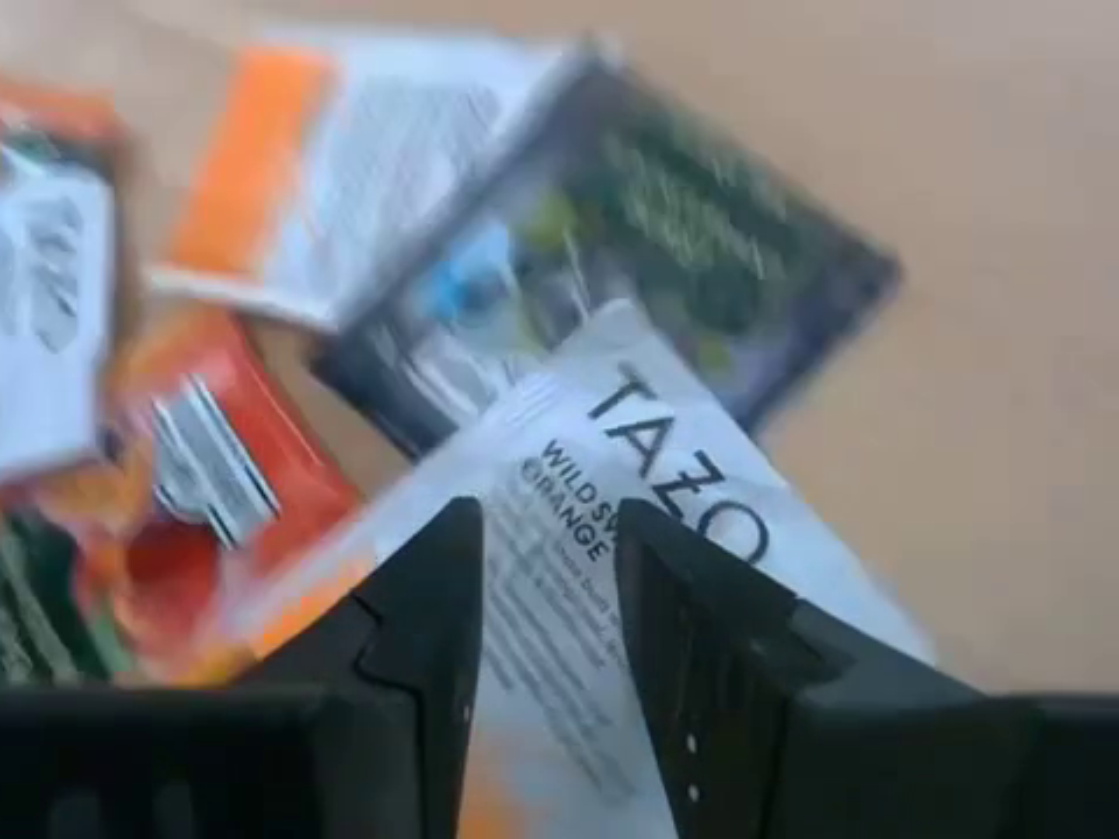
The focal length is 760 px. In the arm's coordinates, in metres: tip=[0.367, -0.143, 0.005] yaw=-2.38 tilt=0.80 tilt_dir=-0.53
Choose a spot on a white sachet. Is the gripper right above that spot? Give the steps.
White sachet: pixel (586, 511)
Spot straight below the gripper: (571, 562)
Error right in the image ≈ 0.003 m
Error up in the image ≈ 0.007 m
Image right, in the arm's axes = (cos(yaw), sin(yaw)) = (cos(-2.38), sin(-2.38)) = (-0.724, -0.690)
Image up, in the arm's axes = (-sin(yaw), cos(yaw)) = (0.690, -0.724)
Move = error right · image right + error up · image up = 0.003 · (-0.724, -0.690) + 0.007 · (0.690, -0.724) = (0.003, -0.007) m
Goal = tip + move = (0.367, -0.143) + (0.003, -0.007) = (0.370, -0.150) m
Length of the move = √(0.003² + (-0.007)²) = 0.008 m
Lined up (within 0.02 m)? 0.008 < 0.02, so yes
